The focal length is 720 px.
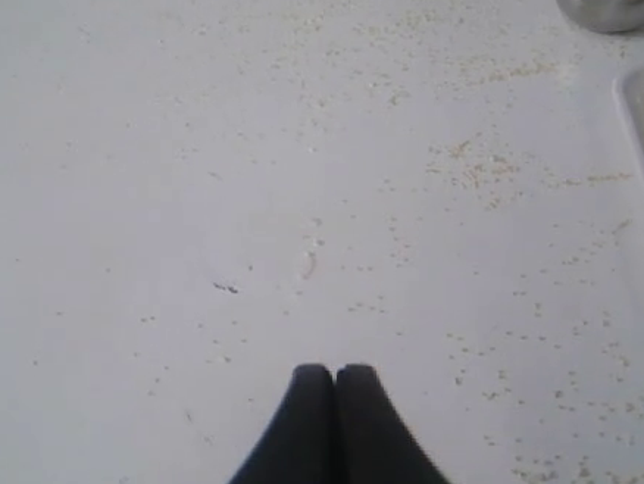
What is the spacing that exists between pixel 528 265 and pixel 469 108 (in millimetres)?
126

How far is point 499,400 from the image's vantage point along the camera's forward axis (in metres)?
0.298

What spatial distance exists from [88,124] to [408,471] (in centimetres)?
44.3

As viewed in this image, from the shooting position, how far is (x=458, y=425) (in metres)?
0.293

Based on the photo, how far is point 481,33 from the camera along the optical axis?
48.0 cm

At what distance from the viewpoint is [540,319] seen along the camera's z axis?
1.055 ft

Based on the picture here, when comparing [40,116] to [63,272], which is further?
[40,116]

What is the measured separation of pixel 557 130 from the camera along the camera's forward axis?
40.3 cm

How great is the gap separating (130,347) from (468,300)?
0.161 metres

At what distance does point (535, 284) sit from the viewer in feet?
1.098

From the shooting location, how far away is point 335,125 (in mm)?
439

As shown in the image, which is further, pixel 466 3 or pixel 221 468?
pixel 466 3

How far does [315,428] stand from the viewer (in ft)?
0.308

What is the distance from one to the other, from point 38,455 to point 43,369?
45 mm

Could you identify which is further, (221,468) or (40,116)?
(40,116)

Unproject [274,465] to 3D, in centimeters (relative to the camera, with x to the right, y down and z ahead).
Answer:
(-0.6, 2.6, 8.6)

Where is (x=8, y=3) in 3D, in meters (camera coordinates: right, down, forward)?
(-0.270, -0.205, 0.624)

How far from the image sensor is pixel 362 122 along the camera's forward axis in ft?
1.435

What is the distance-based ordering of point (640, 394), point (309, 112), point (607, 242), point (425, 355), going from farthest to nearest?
point (309, 112) > point (607, 242) > point (425, 355) > point (640, 394)

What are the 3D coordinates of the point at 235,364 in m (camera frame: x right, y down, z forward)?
(-0.039, 0.055, 0.331)

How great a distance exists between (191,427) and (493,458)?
0.412 feet

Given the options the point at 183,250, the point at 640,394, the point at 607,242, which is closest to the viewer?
the point at 640,394
